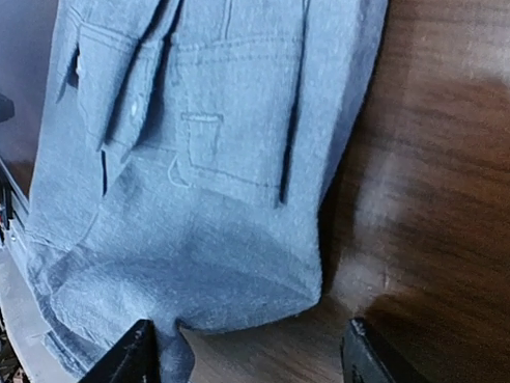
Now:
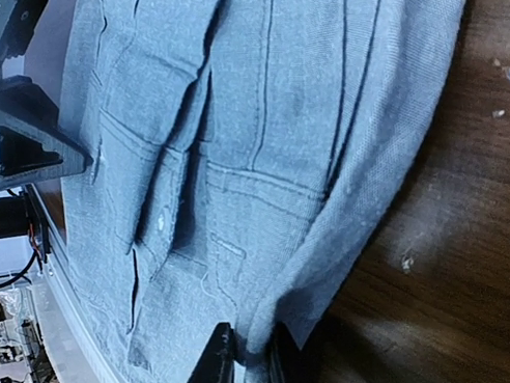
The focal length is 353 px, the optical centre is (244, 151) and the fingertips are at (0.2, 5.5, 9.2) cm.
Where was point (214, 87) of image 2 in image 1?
out of view
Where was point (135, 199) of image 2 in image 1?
[110, 91]
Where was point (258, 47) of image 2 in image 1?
out of view
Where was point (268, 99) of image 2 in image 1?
out of view
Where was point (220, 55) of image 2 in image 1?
out of view
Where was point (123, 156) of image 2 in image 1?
[102, 53]
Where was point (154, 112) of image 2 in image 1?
[134, 12]
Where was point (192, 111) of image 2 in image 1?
[168, 8]
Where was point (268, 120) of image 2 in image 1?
out of view
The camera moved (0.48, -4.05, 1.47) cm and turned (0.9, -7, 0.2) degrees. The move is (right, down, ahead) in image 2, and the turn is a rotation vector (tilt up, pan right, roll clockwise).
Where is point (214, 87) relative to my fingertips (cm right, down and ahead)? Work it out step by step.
Match in image 1: out of view, so can't triangulate
Depth by eye: about 11.3 cm
Right of the camera = (x - centre x) * depth / focal length = (214 - 244) * 11.3 / 353 = -1.0 cm
Down from the camera = (y - centre y) * depth / focal length = (87 - 151) * 11.3 / 353 = -2.0 cm
From the fingertips = (right, down, depth) - fingertips = (-1.0, -2.0, 11.3) - (0.2, 5.5, 9.2) = (-1.2, -7.5, 2.1) cm
Is that point where the fingertips would close? no
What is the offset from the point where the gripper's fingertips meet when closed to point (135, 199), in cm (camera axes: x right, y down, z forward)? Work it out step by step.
Match in image 1: (110, 91)
Lens distortion: small
Without the rotation = (110, 91) rotated by (-0.9, 7, -0.2) degrees = (157, 99)
Parallax in y = 99 - 199 = -100 px
Pixels from centre = 99 - 151 = -52 px
Depth = (focal length * move down - pixels from centre * move ahead) / parallax = (353 * (-4.05) - (-52) * 1.47) / (-100) = (-1429.65 - (-76.44)) / (-100) = -1353.21 / (-100) = 13.5 cm
Right of the camera: about -4.4 cm
Down from the camera: about 1.9 cm
From the fingertips = (right, down, depth) - fingertips = (-4.4, 1.9, 13.5) - (0.2, 5.5, 9.2) = (-4.6, -3.6, 4.3) cm
Is that point where the fingertips would close? no
